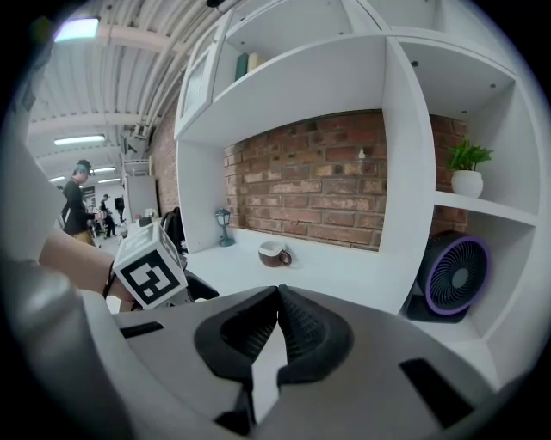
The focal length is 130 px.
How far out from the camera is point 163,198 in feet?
5.92

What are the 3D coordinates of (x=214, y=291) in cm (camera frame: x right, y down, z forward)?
(-13.8, 15.4, 24.9)

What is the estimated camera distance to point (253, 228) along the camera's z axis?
72.1 centimetres

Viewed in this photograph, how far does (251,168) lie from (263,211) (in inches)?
9.38

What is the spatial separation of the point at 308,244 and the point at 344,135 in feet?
1.38

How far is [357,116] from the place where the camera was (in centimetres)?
34.3

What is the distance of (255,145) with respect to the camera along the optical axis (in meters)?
0.60

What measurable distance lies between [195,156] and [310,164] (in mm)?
515

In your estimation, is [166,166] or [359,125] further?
[166,166]

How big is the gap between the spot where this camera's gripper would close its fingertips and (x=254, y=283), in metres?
0.30

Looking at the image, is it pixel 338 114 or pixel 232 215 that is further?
pixel 232 215

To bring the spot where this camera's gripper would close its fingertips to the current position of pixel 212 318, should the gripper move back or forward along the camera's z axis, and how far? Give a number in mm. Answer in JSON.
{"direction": "back", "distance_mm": 54}

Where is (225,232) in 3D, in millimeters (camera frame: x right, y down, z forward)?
(-275, 59, 664)

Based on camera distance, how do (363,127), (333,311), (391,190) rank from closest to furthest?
(333,311) → (391,190) → (363,127)

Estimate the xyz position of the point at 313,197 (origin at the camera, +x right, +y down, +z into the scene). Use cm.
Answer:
(14.4, -9.7, 50.3)

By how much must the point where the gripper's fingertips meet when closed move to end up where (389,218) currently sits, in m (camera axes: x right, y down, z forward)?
(0.305, -0.060, 0.178)

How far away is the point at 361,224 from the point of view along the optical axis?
426 millimetres

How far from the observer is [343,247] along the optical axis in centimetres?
39.7

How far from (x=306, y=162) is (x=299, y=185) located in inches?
3.75

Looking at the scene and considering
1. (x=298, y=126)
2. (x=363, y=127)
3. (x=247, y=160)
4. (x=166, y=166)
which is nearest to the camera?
(x=363, y=127)

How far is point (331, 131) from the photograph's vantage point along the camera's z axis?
0.41 metres

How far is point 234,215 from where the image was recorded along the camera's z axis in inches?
31.13

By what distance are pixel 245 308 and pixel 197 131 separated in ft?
1.99

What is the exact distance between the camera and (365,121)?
0.34 metres

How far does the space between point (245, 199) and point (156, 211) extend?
2518mm

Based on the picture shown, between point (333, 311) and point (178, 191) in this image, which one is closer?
point (333, 311)

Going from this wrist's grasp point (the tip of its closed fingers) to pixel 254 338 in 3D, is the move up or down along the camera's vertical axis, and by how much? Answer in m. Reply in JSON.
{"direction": "down", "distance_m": 0.028}
